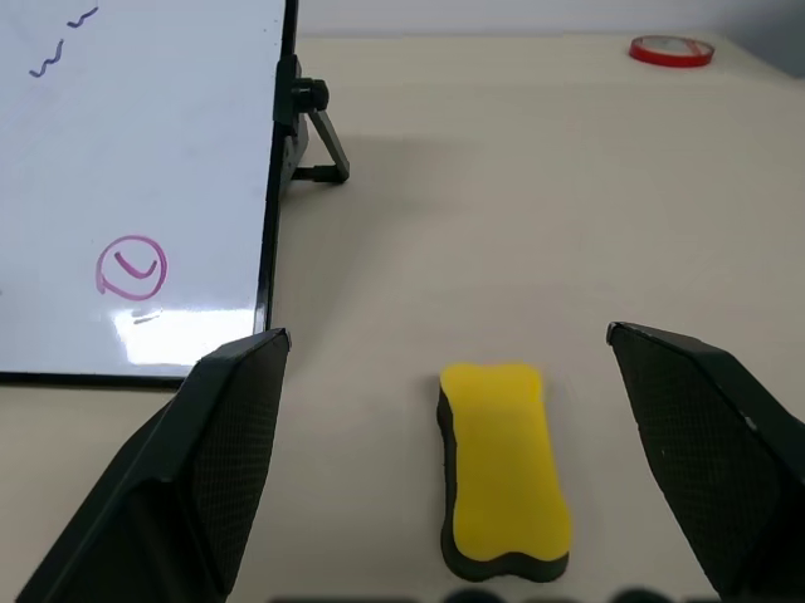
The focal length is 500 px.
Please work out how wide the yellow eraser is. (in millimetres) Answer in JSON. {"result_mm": 36}
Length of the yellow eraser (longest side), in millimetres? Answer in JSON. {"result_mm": 71}
